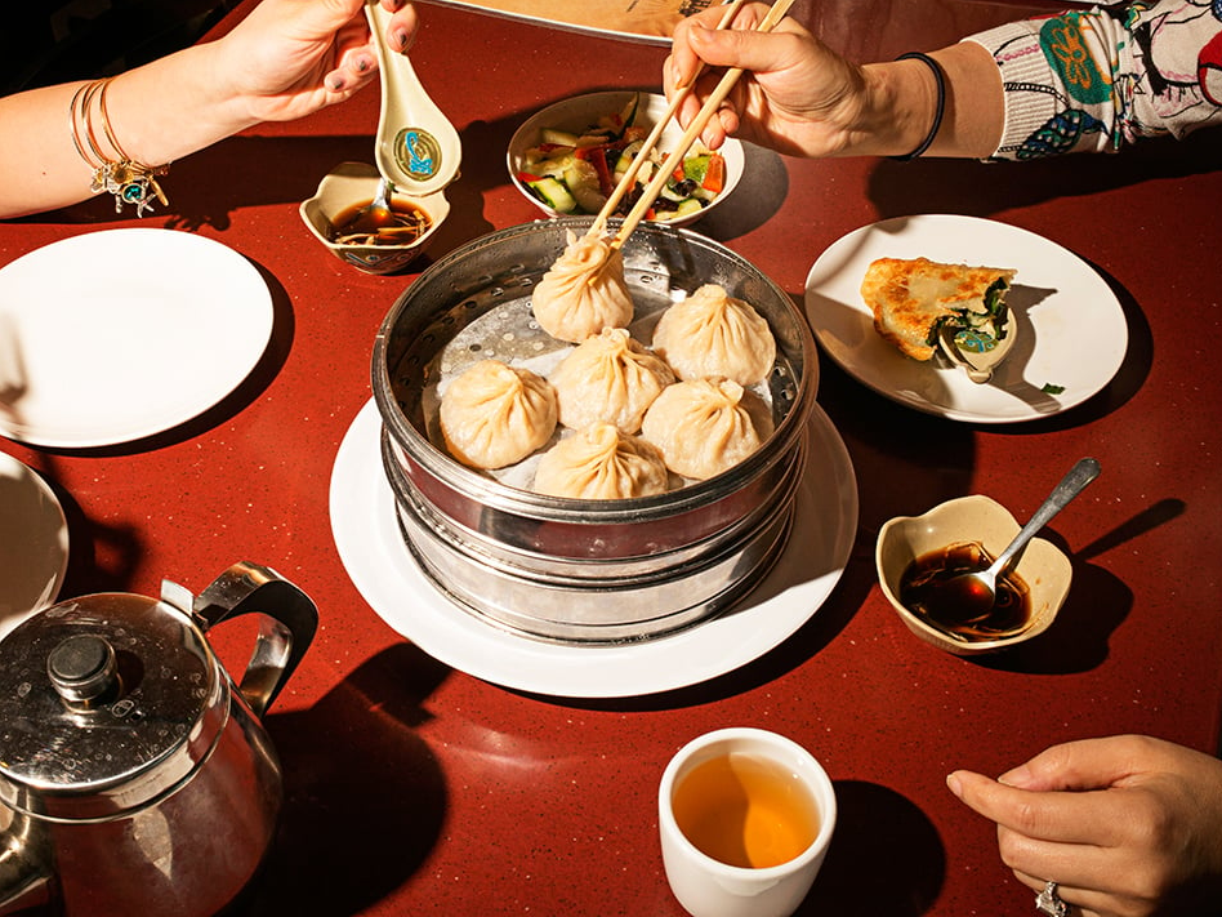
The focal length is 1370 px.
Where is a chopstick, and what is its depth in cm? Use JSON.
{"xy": [669, 112], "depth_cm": 72.3}
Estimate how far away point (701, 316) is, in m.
0.67
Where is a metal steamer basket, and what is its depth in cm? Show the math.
Pixel: (572, 534)
Opposite edges: (393, 306), (754, 584)
Span in the image = √((754 - 393)² + (584 - 306)²) = 456 px
Real span ≈ 20.6 cm
Depth = focal length × real span / span in the image = 1370 × 20.6 / 456 = 61.9 cm
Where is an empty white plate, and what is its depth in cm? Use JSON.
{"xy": [105, 338], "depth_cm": 79.6}
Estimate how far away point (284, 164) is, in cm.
92.8
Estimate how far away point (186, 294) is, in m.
0.82
